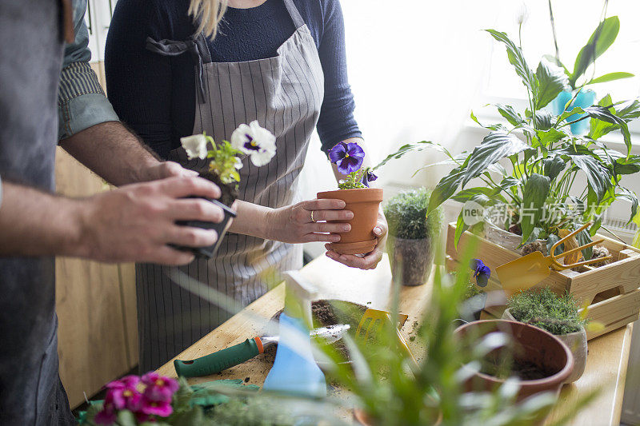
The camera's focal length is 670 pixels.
open gripper how much for the black plastic pot @ x=210, y=225 (m)?

0.080 meters

What is the longest dimension of the terracotta pot @ x=525, y=352 (m)?

0.188 meters

If I'm looking through this camera, how far away is the blue spray bottle @ x=297, y=344 (m)?

1.048 meters

